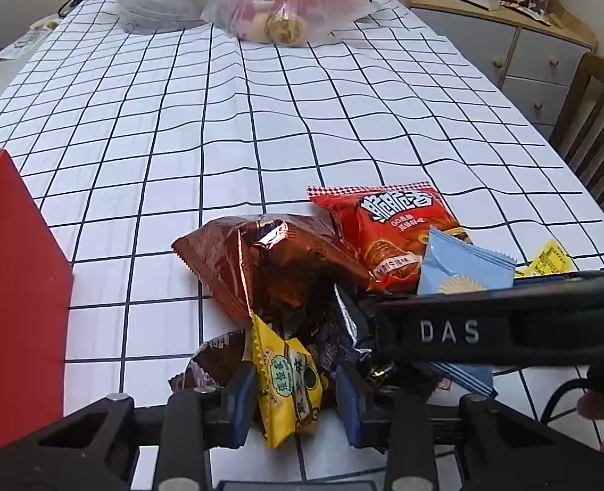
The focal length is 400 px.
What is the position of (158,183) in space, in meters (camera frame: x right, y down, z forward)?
(-0.114, -0.050, 0.302)

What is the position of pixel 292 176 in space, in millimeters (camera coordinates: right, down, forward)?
(-7, -55, 312)

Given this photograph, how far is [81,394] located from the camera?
0.189 meters

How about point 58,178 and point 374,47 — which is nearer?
point 58,178

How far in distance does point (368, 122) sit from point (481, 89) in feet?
0.678

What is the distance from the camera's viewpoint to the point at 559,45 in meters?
0.744

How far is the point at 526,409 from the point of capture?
7.67 inches

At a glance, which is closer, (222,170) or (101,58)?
(222,170)

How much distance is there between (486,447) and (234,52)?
1.632 ft

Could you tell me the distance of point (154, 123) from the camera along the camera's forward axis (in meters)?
0.359

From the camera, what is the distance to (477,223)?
29.0 cm

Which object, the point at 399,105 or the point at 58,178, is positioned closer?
the point at 58,178

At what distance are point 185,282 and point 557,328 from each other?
210mm

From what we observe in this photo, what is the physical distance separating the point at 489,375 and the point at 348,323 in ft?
0.268

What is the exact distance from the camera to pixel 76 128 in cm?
35.8

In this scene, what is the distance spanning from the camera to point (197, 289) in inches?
9.46

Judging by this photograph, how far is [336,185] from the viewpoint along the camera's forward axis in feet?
1.011
